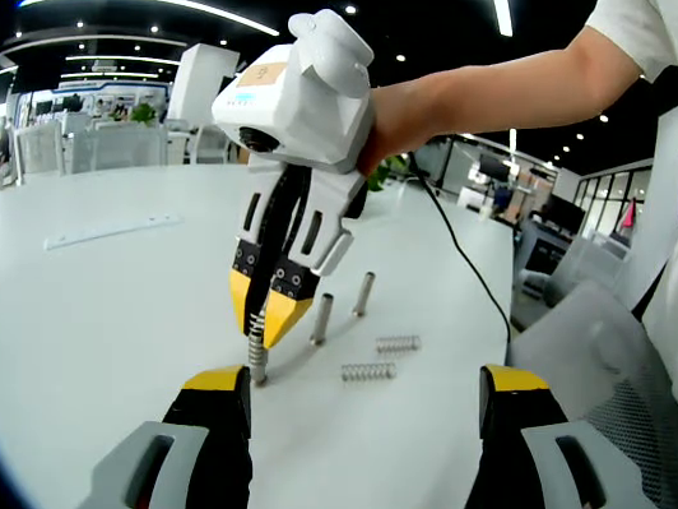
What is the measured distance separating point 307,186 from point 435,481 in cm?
24.2

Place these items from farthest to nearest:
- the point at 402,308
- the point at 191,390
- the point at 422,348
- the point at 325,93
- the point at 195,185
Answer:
the point at 195,185, the point at 402,308, the point at 422,348, the point at 325,93, the point at 191,390

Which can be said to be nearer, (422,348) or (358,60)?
(358,60)

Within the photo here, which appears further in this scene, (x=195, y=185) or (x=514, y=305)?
(x=514, y=305)

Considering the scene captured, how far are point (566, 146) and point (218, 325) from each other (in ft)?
22.312

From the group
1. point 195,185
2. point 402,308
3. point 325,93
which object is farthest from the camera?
point 195,185

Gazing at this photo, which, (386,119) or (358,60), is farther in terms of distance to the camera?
(386,119)

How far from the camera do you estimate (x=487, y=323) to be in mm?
384

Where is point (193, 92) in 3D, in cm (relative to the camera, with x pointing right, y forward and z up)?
(-289.8, 399.6, 310.6)

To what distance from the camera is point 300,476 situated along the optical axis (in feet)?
0.463

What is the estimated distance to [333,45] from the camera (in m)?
0.087

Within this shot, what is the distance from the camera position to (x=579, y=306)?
0.238 metres

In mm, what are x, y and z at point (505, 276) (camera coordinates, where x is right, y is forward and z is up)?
(441, 621, -58)

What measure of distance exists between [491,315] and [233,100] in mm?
477

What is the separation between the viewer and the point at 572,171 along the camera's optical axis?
15.359 feet

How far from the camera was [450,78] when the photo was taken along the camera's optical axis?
15.4cm

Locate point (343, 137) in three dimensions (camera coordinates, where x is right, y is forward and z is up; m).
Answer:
(0.002, 0.123, 0.057)

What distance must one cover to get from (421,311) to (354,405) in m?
0.204

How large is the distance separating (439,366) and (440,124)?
252 millimetres

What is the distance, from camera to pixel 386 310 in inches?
14.32

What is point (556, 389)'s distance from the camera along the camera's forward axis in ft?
0.641

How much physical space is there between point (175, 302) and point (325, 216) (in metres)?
0.230

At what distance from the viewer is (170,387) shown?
17.5 cm
